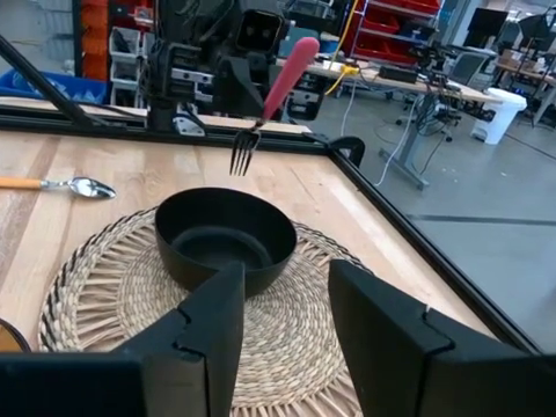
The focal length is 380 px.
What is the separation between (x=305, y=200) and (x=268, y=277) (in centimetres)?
28.3

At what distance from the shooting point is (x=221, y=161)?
70.3 cm

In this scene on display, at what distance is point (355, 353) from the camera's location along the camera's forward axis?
0.09 metres

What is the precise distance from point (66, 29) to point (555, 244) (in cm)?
361.0

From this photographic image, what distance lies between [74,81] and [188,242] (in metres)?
2.19

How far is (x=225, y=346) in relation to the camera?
0.07 metres

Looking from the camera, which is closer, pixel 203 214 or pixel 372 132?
pixel 203 214

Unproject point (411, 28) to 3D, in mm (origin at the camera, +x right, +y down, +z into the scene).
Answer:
(1663, -2259, 4804)

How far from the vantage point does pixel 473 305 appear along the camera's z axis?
0.50 m

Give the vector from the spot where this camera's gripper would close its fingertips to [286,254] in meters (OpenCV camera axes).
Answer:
(0.007, 0.035, 0.334)

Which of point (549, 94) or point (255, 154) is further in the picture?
point (549, 94)

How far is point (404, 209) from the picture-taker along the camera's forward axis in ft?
8.95

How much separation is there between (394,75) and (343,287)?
2.83 m

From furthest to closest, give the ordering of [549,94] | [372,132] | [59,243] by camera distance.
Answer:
[549,94] → [372,132] → [59,243]

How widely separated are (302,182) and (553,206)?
354.3cm

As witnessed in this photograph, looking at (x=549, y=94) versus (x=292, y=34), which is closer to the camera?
(x=292, y=34)

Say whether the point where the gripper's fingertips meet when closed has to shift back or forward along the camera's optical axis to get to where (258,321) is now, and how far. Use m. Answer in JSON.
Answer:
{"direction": "forward", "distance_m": 0.275}

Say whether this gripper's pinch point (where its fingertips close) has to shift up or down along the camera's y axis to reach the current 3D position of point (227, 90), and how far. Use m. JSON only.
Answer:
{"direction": "up", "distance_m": 0.139}

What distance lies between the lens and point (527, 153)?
15.662ft

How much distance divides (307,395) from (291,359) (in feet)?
0.12

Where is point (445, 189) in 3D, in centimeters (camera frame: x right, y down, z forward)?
(138.3, -15.9, 321.4)

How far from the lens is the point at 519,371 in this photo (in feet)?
0.14

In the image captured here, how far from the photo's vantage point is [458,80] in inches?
136.21

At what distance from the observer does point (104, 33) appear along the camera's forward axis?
229.0 cm

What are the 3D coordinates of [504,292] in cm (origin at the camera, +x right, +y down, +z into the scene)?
(122.7, 45.8, 211.7)

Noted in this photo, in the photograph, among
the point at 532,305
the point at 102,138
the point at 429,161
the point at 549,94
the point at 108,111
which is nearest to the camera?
the point at 102,138

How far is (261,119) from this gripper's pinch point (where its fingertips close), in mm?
286
